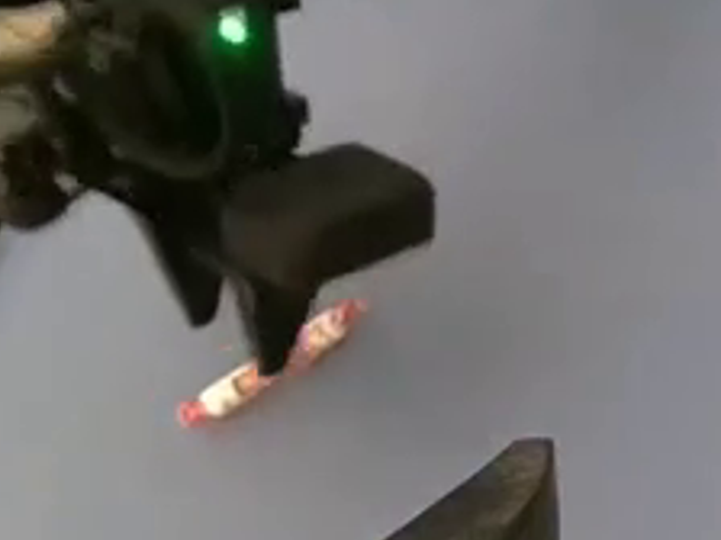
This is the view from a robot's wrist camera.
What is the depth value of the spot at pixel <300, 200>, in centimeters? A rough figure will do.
32 centimeters.
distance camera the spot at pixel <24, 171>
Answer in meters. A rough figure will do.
0.33 meters.
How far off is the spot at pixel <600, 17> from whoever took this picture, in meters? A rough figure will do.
0.50 meters.
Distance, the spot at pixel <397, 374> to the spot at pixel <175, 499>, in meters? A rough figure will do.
0.10 meters.
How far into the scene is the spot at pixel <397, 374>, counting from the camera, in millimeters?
420 millimeters.
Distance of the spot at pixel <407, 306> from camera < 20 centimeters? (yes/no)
No.
